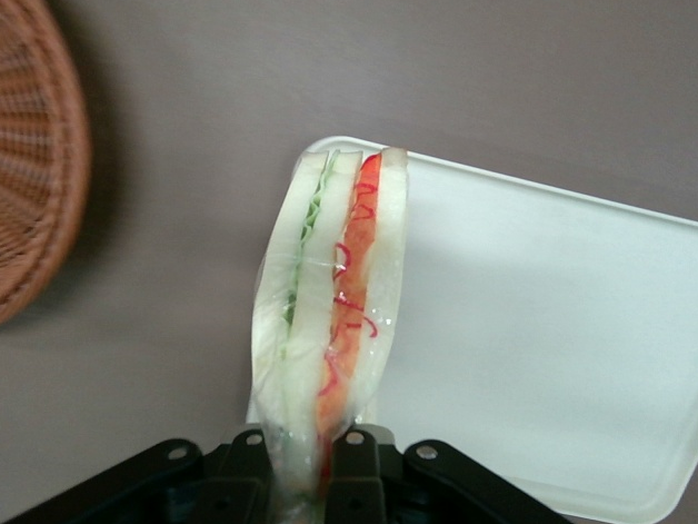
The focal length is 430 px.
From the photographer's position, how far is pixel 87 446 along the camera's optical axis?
0.37 meters

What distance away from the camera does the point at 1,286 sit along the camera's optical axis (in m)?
0.30

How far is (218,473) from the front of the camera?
103 mm

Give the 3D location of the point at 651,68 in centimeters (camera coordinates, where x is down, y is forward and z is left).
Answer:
(-13.5, 30.1, -21.1)

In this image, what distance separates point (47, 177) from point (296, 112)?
18.1 cm

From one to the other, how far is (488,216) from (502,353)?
4.43 inches

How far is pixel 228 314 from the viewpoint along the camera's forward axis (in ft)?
1.12

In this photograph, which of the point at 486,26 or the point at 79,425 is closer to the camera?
the point at 486,26

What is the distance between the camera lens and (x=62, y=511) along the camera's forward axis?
0.09m

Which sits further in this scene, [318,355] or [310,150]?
[310,150]

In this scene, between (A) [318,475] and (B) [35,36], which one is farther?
(B) [35,36]

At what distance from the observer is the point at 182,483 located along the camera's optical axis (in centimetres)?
10.3

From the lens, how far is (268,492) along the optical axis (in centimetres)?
10.5

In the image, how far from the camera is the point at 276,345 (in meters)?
0.13

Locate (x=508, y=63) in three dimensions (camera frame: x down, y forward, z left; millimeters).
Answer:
(-138, 301, -111)

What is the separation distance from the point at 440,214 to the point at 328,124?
105mm

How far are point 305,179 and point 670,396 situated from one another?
1.200 feet
